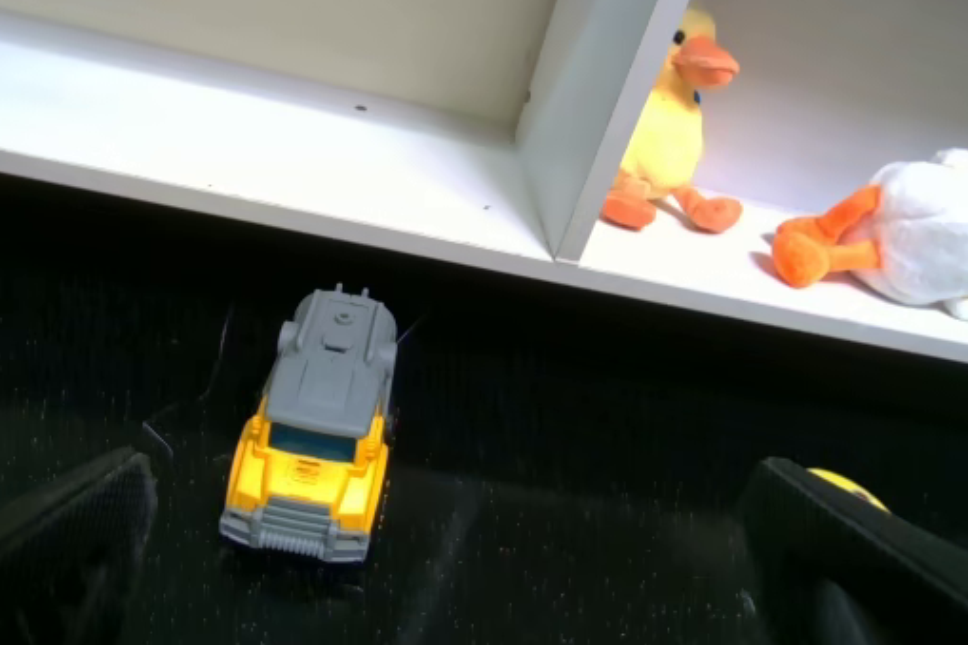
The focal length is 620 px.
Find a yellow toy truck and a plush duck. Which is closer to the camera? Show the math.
Yellow toy truck: at (307, 470), depth ≈ 23.1 cm
Plush duck: at (929, 233), depth ≈ 31.8 cm
Compare the depths: 23.1 < 31.8
Closer: yellow toy truck
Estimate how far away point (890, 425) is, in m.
0.419
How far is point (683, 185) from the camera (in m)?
0.373
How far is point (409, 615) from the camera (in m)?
0.239
